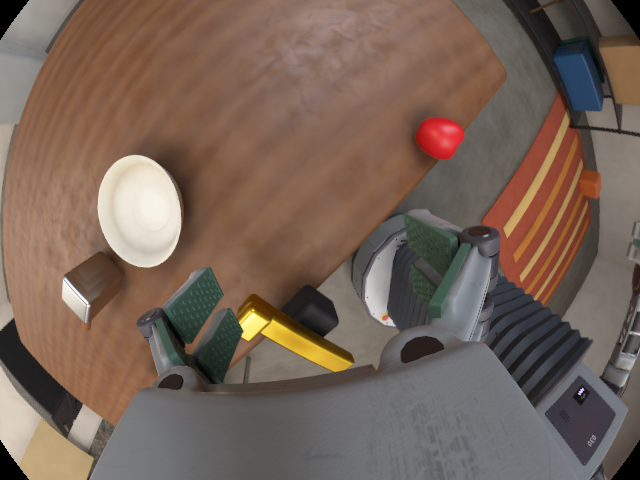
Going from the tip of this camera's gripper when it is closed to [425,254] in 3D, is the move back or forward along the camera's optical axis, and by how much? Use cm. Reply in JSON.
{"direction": "back", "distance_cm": 2.9}

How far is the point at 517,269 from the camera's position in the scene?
4.830ft

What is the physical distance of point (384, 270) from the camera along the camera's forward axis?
96.5 cm

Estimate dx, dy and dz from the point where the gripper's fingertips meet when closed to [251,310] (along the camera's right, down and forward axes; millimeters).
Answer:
(-68, 50, 94)

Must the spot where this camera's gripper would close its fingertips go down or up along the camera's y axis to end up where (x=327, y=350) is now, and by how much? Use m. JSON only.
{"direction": "down", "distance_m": 0.122}

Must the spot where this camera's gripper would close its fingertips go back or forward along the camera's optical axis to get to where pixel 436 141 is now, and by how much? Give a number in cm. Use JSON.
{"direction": "forward", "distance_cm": 12.0}

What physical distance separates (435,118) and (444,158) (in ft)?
0.185

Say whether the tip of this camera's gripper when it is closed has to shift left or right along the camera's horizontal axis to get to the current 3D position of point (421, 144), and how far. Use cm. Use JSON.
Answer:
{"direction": "right", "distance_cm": 14.2}

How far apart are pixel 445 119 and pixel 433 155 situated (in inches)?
2.13

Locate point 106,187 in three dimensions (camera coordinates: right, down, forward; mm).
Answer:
(-294, -72, 208)

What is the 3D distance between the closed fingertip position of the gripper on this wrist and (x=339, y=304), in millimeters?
1235

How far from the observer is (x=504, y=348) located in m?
0.357

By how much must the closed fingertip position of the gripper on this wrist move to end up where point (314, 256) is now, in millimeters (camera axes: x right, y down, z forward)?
(-5, 1, 201)

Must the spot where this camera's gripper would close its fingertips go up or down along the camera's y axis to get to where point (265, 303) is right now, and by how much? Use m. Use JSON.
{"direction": "down", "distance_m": 0.051}

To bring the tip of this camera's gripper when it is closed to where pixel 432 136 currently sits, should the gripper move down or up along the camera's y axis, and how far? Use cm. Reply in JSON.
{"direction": "up", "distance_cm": 15.7}

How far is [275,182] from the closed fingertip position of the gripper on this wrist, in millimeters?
195

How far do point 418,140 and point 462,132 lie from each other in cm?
6.4

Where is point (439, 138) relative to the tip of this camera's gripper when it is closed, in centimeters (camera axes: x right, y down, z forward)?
(15.6, -15.3, 11.6)

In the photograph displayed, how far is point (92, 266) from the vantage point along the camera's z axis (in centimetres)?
23.2

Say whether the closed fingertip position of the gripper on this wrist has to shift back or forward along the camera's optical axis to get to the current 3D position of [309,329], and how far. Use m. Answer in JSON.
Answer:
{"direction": "forward", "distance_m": 0.155}
